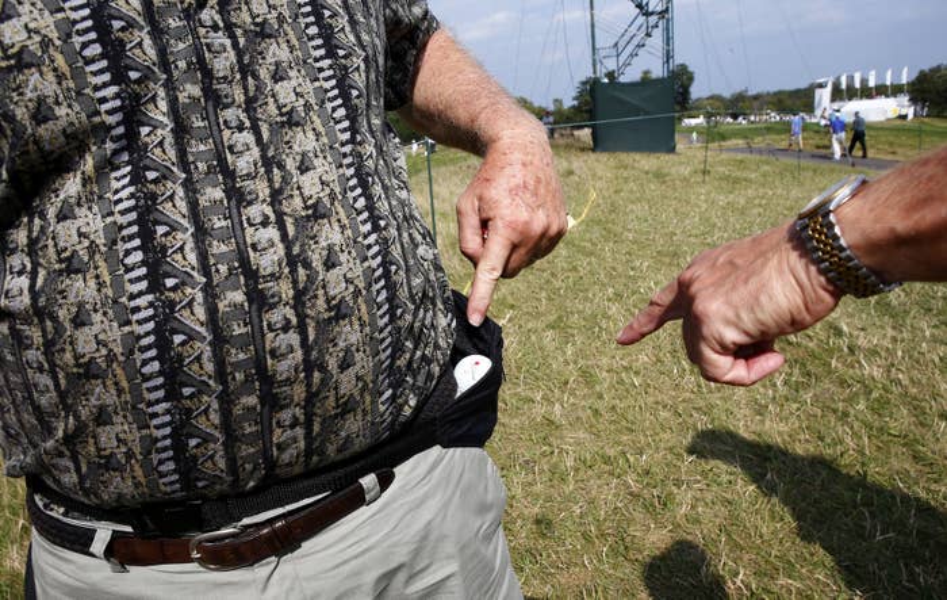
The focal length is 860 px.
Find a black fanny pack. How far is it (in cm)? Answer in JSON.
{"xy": [388, 454], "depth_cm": 81.3}
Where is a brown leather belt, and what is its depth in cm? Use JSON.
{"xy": [245, 537], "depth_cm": 74.8}
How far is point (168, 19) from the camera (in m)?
0.66
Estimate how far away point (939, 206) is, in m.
0.62
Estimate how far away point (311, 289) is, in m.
0.70
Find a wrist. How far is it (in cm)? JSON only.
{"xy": [836, 241], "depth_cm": 68.9}
